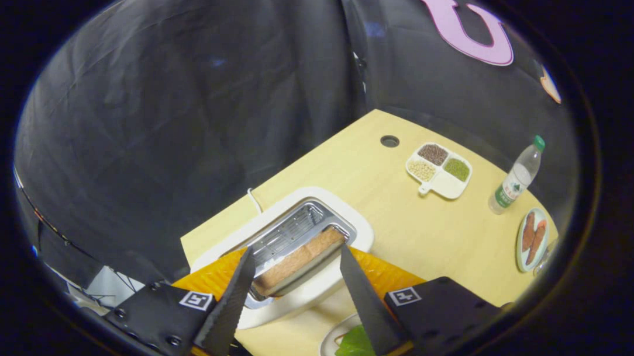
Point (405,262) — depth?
Around 28.4 cm.
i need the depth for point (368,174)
Its depth is about 44.1 cm.
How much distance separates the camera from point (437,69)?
Estimated at 41.8 cm.
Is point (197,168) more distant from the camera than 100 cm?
No
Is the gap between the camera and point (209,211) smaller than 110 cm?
Yes
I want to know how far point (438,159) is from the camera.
Maybe 40.8 cm.
